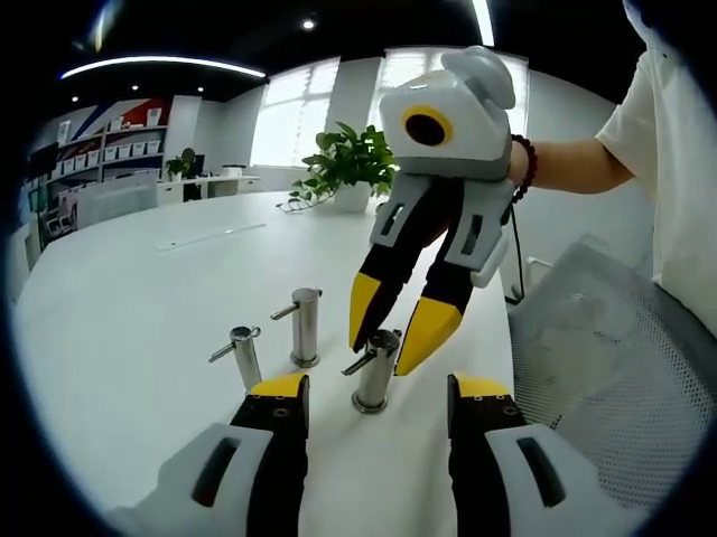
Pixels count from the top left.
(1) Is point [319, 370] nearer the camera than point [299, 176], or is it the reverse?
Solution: point [319, 370]
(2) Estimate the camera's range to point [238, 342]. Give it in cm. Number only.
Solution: 10.9
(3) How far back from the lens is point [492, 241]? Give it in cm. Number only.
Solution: 11.7
